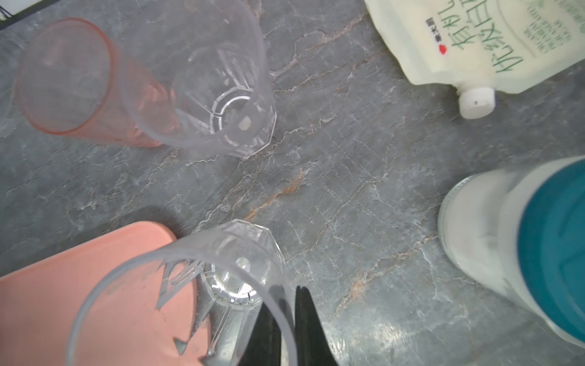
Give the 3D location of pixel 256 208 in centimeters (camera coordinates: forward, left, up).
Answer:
(19.2, 2.8, -2.4)

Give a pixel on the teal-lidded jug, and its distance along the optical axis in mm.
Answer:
(522, 237), 99 mm

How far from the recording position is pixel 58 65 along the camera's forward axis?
0.482 feet

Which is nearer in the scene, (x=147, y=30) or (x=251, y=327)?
(x=251, y=327)

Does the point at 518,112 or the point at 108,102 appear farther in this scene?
the point at 518,112

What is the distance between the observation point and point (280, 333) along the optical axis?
0.244ft

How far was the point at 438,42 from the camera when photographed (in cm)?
17.0

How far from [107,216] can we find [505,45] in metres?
0.39

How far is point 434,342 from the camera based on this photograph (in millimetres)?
168

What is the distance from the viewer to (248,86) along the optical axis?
20.0 cm

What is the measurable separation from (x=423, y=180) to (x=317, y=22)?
16.9 centimetres

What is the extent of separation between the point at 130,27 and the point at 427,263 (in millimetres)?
366

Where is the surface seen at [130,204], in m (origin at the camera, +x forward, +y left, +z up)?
(0.209, 0.158, -0.022)

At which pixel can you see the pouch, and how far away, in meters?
(474, 41), 0.168 meters

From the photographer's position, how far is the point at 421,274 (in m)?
0.17

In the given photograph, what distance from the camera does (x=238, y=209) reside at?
7.65 inches

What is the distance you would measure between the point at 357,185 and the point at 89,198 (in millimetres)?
273

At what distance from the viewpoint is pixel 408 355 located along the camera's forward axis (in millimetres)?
169

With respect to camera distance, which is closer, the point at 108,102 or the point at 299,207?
the point at 108,102

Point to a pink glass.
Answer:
[69,79]
